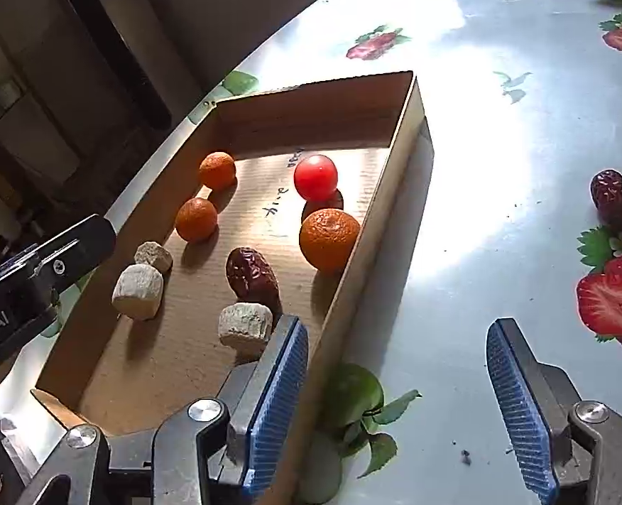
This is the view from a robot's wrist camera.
What's the depth of the tablecloth at (472, 163) in this frame?
257 mm
What's the depth of the red date at (253, 273) in this frame?
238 mm
What's the depth of point (118, 112) in this frame?
1831 mm
What's the depth of point (257, 324) in this frame?
221 mm
What's the depth of point (598, 367) in this frame?
151 mm
What's the depth of point (490, 88) in this frame?
295 mm
I want to know how far point (619, 250) is from the camera.
175 mm
How far does point (547, 293) lie from the point of view of this shot?
184 mm
